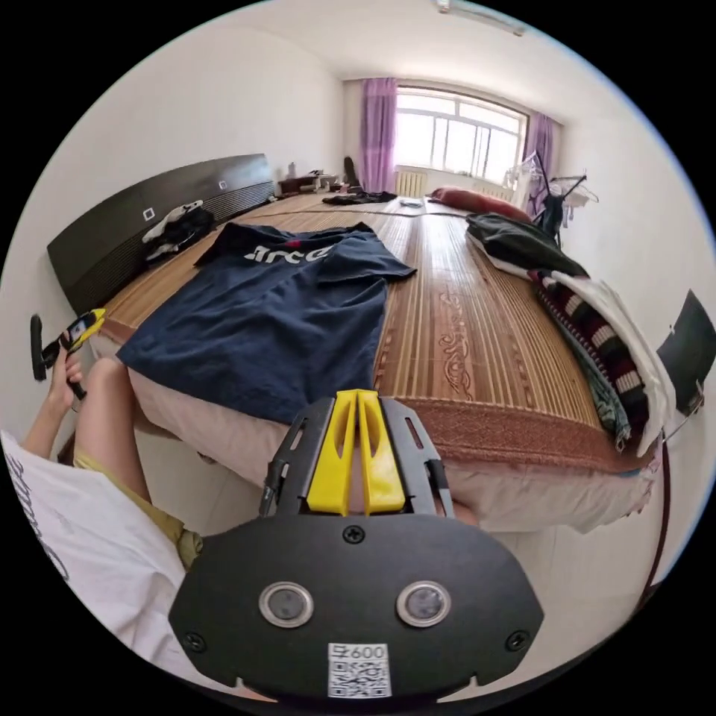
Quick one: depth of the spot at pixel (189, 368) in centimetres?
35.2

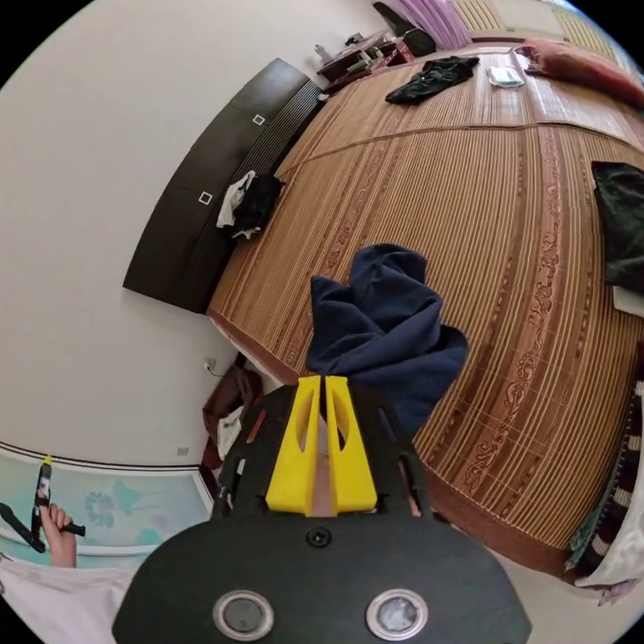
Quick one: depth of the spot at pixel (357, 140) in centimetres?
115.5

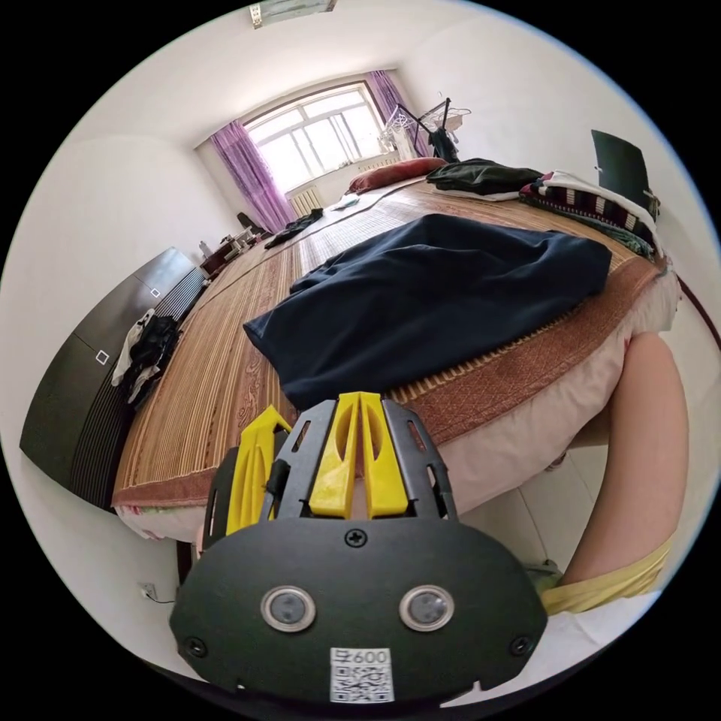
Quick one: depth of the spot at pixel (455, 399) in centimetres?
27.3

